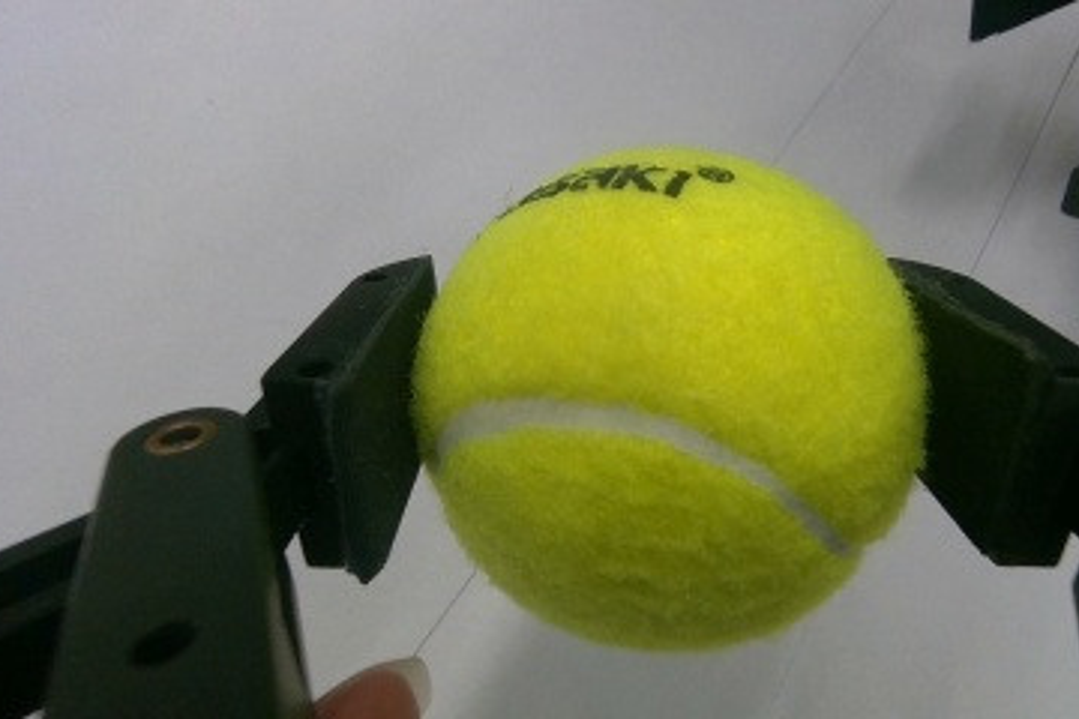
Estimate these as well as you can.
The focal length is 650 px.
I'm curious how wide the tennis ball is.
A: 4.0 cm B: 1.7 cm C: 2.6 cm D: 6.3 cm
D: 6.3 cm

What's the camera depth reading for the tennis ball?
A: 7.0 cm B: 4.9 cm
A: 7.0 cm

